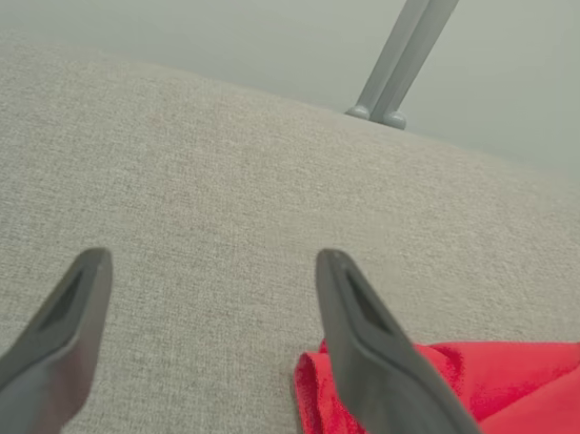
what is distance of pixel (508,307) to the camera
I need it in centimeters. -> 31.2 centimeters
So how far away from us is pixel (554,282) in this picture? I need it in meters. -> 0.349 meters
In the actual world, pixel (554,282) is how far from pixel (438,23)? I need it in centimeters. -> 49.6 centimeters
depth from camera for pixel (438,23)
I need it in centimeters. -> 74.3 centimeters
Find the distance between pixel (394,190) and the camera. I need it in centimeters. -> 36.5 centimeters
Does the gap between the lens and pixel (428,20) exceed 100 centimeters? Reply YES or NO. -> NO
